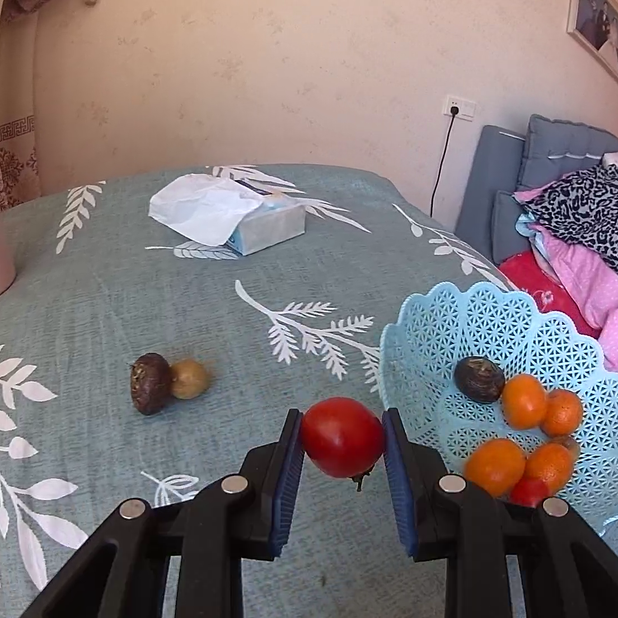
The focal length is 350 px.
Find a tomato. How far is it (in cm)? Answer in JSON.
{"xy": [342, 436], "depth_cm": 10.5}
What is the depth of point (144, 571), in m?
0.050
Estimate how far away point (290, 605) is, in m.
0.132
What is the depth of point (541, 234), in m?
1.225
